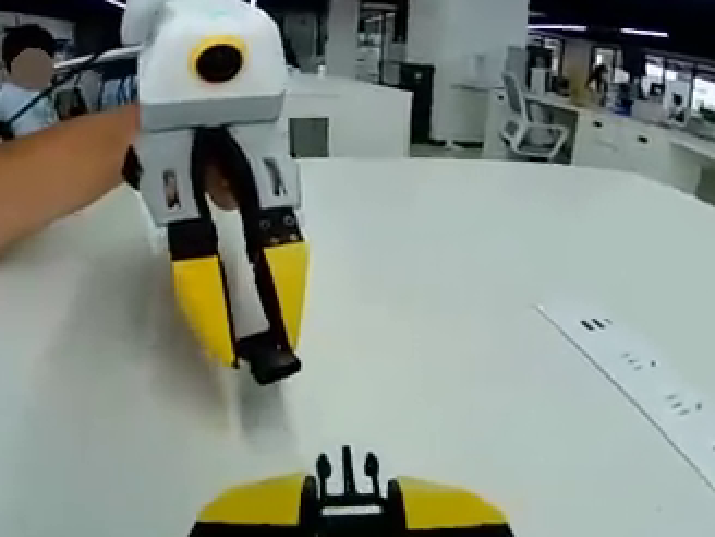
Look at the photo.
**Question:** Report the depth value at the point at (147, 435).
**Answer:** 17.3 centimeters

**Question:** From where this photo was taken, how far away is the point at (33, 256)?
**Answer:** 32.5 centimeters

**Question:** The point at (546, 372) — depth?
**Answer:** 22.7 centimeters

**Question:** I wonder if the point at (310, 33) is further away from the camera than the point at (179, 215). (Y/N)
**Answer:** Y

